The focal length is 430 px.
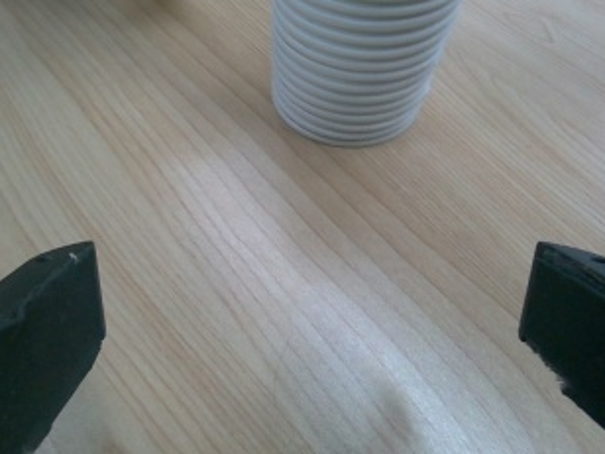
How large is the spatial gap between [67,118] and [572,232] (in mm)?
226

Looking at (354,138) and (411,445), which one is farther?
(354,138)

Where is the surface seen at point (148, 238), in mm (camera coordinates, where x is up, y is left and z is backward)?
(-5, 61, -165)

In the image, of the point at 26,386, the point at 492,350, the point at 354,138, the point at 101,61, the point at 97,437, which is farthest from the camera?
the point at 101,61

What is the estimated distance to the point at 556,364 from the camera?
0.083 m

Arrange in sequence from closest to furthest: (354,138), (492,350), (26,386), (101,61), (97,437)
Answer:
(26,386) → (97,437) → (492,350) → (354,138) → (101,61)

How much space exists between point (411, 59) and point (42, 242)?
0.519ft

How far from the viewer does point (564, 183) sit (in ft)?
0.626

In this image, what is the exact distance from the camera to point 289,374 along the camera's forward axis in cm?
14.2

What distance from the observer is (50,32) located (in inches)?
8.95

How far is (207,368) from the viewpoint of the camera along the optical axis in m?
0.141

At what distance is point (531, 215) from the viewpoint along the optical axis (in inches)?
7.14

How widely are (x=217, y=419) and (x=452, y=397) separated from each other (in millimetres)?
77

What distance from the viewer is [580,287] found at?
0.249ft

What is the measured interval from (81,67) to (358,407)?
20.8 centimetres

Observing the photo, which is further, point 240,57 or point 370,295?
point 240,57

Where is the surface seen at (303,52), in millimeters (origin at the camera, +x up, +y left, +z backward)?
(66, 0, -163)

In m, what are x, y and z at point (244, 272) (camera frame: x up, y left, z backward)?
(-0.017, 0.022, -0.160)

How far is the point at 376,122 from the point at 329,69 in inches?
1.34

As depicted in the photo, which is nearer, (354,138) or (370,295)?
(370,295)

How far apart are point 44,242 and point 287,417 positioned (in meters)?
0.114

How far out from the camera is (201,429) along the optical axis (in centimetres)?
13.2

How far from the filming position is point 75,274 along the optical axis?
7.6 cm
